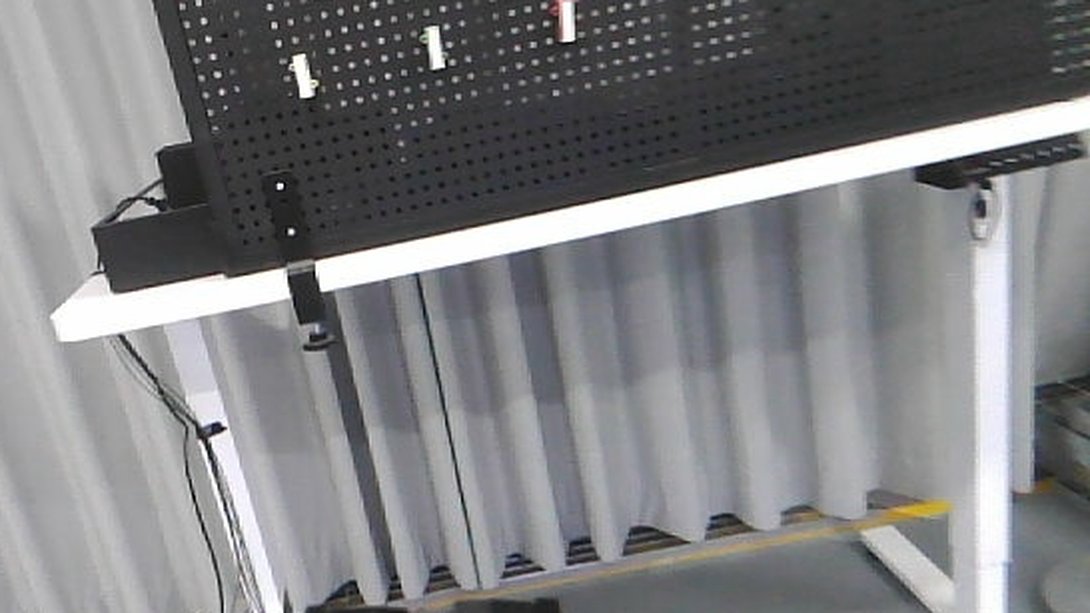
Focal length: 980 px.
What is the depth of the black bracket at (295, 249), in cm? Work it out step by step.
Real size ≈ 17.9 cm
Edge pixels: (276, 172), (320, 348)
Size in pixels = √((320 - 276)² + (348 - 172)²) = 181 px
Distance = focal length · real size / size in pixels = 980 · 17.9 / 181 = 96.9 cm
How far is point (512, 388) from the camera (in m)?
1.776
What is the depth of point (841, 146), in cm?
100.7
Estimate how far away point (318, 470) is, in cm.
185.7
